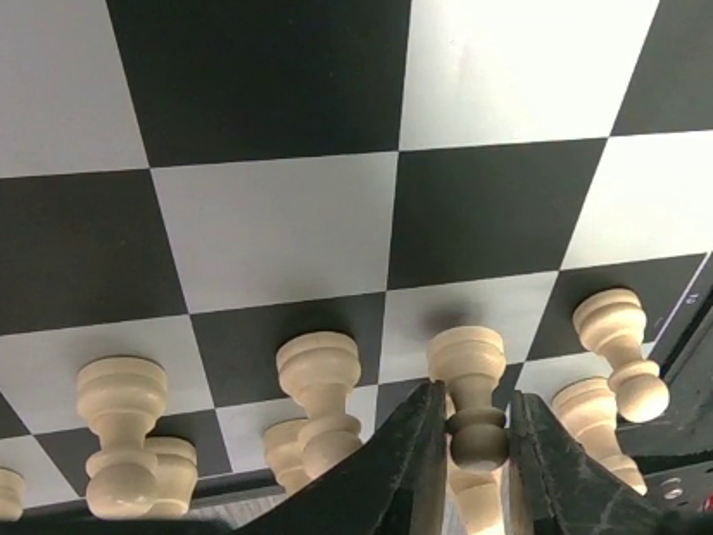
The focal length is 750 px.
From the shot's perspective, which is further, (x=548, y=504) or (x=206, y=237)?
(x=206, y=237)

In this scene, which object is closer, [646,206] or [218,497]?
[646,206]

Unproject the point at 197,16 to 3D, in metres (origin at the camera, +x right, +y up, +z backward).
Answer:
(-0.018, 0.030, -0.095)

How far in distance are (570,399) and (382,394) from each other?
0.052 metres

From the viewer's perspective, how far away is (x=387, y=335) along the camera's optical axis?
15.6 cm

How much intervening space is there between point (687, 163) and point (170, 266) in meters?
0.092

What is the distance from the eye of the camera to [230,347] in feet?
0.494

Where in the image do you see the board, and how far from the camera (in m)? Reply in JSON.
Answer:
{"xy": [258, 45], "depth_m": 0.100}

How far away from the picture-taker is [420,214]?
0.421ft

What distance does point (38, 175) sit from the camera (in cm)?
11.1

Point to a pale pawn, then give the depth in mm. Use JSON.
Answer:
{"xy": [466, 358], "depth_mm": 155}

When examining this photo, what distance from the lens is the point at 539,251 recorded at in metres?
0.142

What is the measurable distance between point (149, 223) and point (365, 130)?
0.036m

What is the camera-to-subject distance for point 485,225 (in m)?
0.133

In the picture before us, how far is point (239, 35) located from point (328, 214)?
0.116ft

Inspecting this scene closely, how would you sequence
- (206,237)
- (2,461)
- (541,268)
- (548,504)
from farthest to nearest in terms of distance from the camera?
1. (2,461)
2. (541,268)
3. (206,237)
4. (548,504)

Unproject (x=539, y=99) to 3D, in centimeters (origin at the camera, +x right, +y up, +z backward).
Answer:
(2.8, 2.6, -11.2)

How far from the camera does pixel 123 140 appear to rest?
10.8cm

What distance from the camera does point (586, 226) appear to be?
0.454 ft
